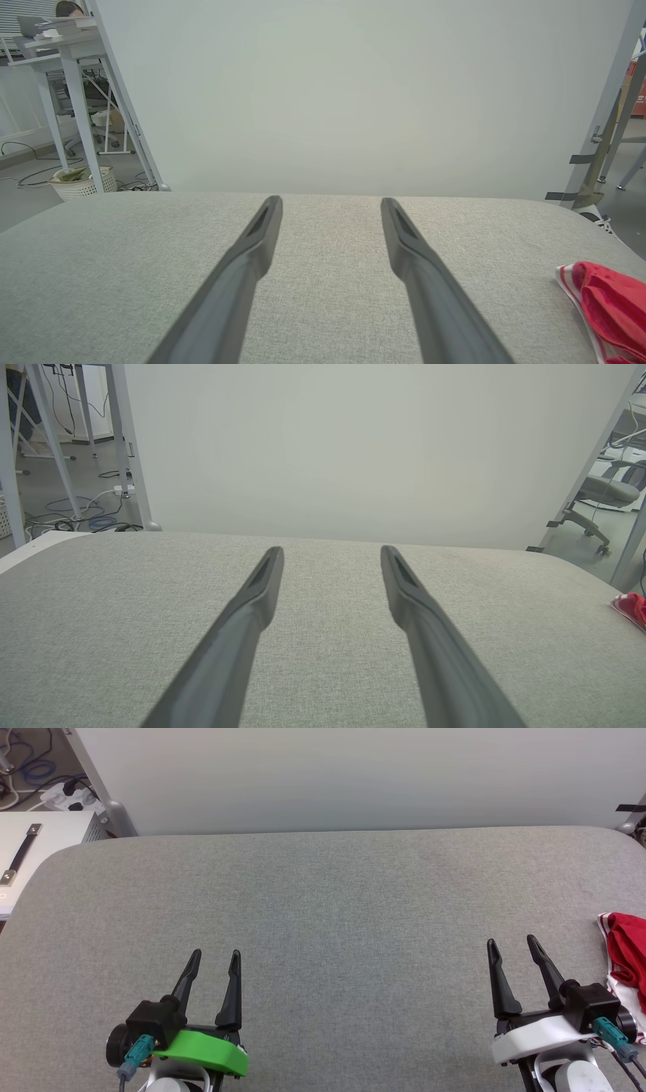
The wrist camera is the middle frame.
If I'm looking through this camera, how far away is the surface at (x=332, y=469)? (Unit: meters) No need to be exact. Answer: 0.63
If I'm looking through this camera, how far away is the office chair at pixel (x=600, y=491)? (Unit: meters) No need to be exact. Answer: 1.41
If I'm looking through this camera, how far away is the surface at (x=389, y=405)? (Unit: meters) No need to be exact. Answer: 0.57
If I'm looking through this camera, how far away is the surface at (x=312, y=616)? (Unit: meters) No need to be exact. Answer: 0.29
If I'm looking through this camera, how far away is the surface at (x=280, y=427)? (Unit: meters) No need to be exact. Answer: 0.58
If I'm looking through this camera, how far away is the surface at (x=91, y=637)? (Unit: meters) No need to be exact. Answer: 0.23
